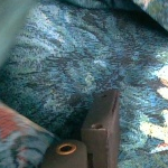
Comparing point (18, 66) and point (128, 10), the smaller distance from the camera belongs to point (18, 66).
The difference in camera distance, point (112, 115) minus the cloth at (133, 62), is -1.4 inches.
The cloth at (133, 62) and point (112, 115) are 1.7 inches apart.
